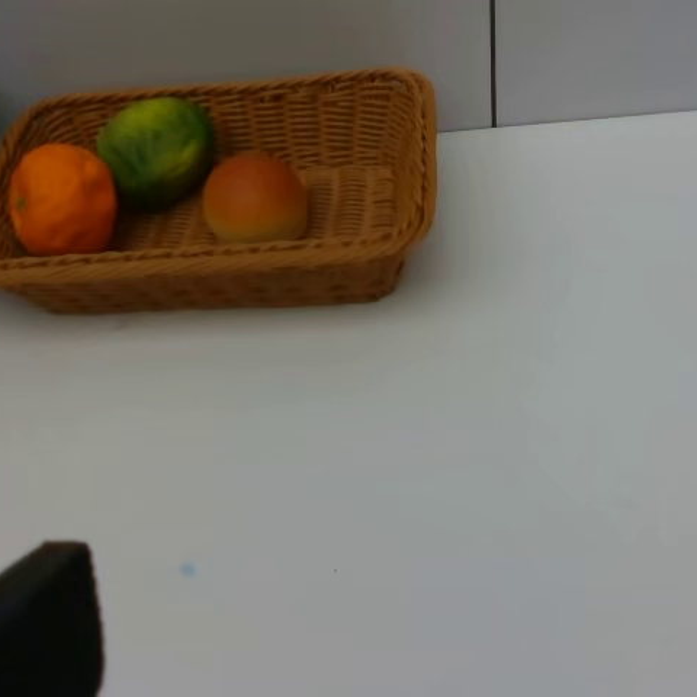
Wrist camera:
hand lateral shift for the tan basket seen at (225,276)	left: 10 cm
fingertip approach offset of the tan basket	39 cm
